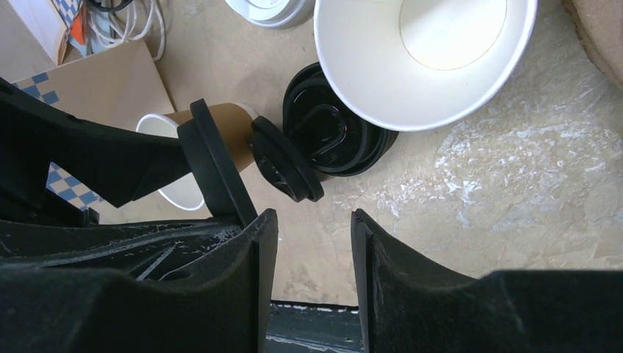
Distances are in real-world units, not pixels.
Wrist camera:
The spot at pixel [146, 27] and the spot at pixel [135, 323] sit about 36cm from each other.
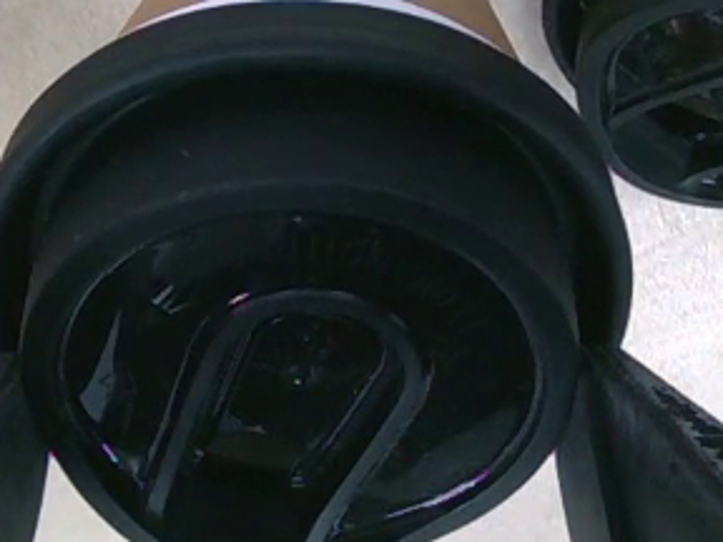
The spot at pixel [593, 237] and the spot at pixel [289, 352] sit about 4cm from each other.
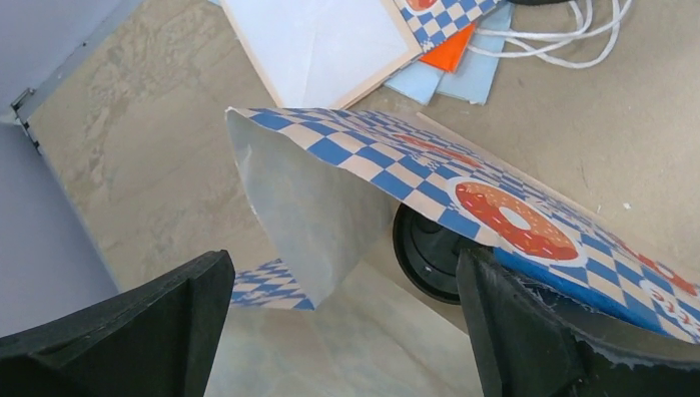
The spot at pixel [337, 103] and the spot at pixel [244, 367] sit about 29cm from each other.
